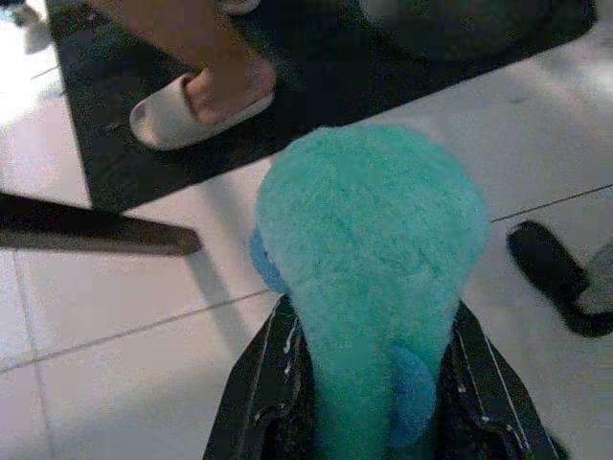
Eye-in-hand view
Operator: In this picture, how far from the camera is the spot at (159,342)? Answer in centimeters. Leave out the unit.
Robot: 69.7
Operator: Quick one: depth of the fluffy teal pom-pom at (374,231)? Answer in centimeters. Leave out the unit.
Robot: 7.7
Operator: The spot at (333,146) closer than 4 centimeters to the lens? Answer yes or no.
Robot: No
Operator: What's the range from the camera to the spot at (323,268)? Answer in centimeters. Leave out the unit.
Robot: 7.0
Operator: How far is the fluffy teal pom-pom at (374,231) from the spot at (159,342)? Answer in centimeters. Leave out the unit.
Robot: 70.8
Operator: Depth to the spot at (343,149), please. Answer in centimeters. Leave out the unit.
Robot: 8.0
